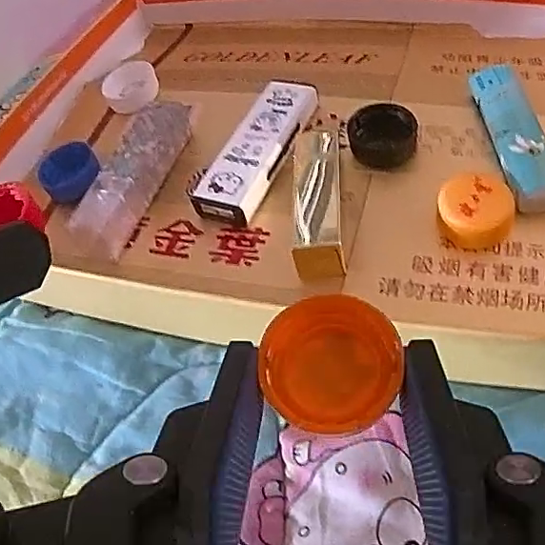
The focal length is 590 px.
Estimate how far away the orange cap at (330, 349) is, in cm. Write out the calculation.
Real size ≈ 2.9 cm
Endpoints: (330, 294), (330, 433)
Size in the image = 433 - 294 = 139 px
Distance from the camera = focal length * real size / size in the image = 590 * 2.9 / 139 = 12.3 cm
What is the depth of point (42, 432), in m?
0.180
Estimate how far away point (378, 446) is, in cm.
16.3
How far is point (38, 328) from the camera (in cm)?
20.9
